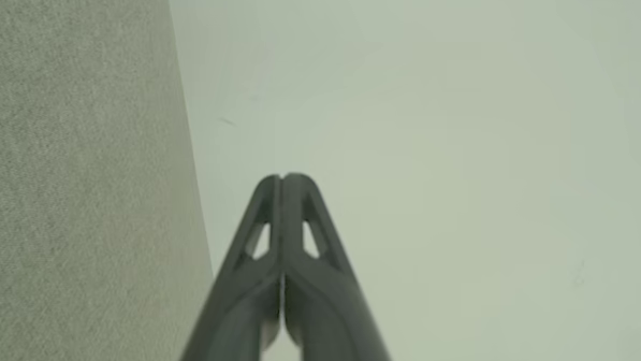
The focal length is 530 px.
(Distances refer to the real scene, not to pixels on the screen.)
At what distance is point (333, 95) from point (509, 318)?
0.360 metres

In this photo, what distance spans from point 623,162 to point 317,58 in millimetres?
343

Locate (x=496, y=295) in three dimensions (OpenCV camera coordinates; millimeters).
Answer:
(214, 140, 649)

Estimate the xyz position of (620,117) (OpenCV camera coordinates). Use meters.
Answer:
(0.306, -0.064, 0.551)

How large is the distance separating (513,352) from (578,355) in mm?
80

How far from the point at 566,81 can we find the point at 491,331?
320 mm

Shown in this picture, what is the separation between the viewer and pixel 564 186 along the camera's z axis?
1.921 ft

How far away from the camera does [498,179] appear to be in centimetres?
58.6

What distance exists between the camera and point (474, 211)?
602 mm

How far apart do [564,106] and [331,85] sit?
238 mm

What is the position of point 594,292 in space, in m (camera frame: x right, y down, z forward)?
(0.325, 0.134, 0.641)

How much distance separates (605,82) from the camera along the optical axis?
0.536 metres

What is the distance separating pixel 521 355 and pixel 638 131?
0.309 meters

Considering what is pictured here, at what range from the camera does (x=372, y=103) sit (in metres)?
0.550

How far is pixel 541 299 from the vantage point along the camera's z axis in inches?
25.50

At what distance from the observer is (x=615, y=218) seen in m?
0.599

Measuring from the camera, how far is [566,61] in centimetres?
52.9

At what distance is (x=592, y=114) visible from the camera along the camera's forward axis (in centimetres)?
55.1
